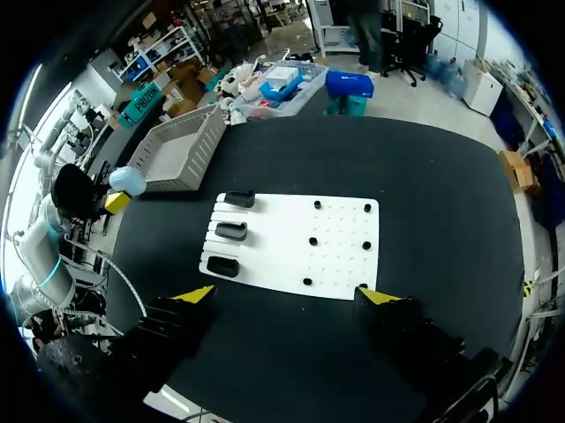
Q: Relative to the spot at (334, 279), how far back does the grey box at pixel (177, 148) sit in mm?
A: about 245 mm
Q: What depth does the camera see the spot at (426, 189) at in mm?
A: about 268 mm
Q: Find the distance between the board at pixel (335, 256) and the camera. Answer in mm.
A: about 266 mm
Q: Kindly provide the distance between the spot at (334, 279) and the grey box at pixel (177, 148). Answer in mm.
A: about 589 mm
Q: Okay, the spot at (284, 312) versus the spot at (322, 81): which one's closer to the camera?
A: the spot at (284, 312)
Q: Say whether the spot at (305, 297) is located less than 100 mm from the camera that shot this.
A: no
